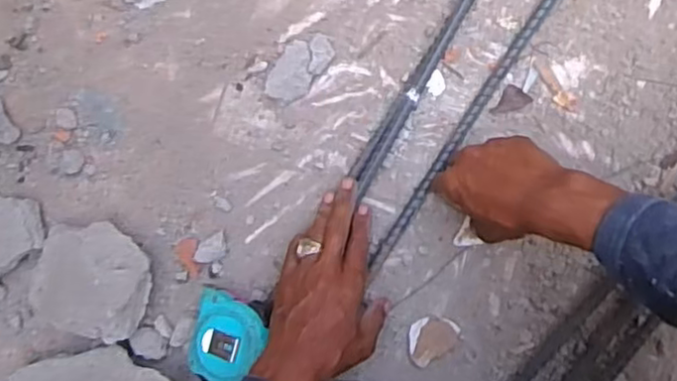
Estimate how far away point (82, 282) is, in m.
0.616
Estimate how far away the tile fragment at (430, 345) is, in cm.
63.6
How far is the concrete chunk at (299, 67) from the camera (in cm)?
63.3
